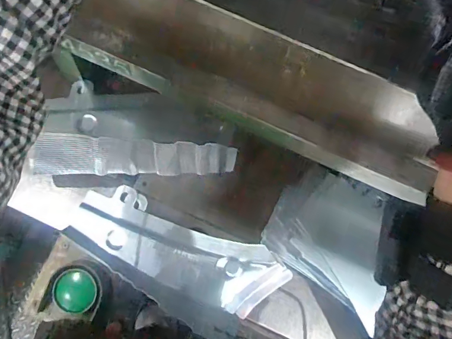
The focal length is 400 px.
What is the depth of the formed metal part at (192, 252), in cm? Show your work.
Edge pixels: (79, 204), (276, 289)
Real span ≈ 32.6 cm
Span in pixels = √((276 − 79)² + (289 − 204)²) = 215 px
Depth = focal length × real span ÷ span in pixels = 400 × 32.6 ÷ 215 = 60.7 cm
